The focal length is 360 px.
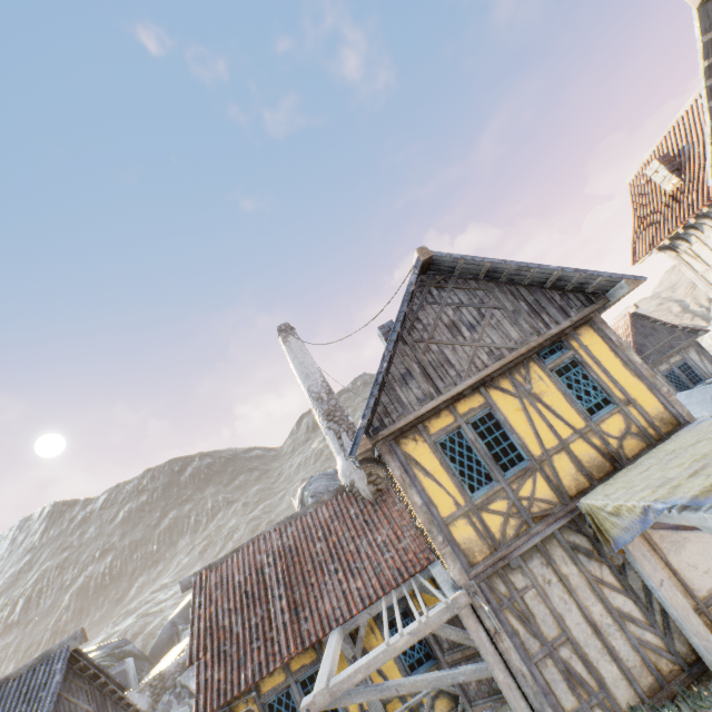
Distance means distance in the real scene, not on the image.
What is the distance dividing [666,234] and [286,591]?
1591 cm

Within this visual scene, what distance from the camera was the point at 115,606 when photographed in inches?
2749

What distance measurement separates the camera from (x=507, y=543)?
6652mm

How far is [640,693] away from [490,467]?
405 centimetres

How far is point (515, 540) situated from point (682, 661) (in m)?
3.06

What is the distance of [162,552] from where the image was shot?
79438mm

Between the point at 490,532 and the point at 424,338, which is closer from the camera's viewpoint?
the point at 490,532

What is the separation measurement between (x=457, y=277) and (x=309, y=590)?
9.08 metres

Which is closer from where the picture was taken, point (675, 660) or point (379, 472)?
point (675, 660)

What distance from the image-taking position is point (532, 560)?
21.6 feet

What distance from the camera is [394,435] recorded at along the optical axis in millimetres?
7398

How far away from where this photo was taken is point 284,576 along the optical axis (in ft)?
33.0

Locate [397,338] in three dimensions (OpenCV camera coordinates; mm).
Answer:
(897, -371, 7656)

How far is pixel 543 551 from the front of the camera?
659 cm

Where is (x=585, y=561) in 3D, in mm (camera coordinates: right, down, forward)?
(4217, 3768, 6535)

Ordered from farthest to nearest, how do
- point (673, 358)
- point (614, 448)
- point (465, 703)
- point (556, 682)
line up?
point (673, 358) > point (465, 703) > point (614, 448) > point (556, 682)

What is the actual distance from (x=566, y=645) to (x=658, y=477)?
3324 millimetres

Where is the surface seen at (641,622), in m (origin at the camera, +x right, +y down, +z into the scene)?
(4.93, 4.61, 6.16)

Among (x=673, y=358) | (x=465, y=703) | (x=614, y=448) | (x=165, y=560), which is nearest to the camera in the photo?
(x=614, y=448)

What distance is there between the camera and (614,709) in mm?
5785

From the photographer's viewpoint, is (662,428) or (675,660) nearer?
(675,660)

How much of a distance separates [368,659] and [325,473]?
14913mm

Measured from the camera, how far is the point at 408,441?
24.2ft
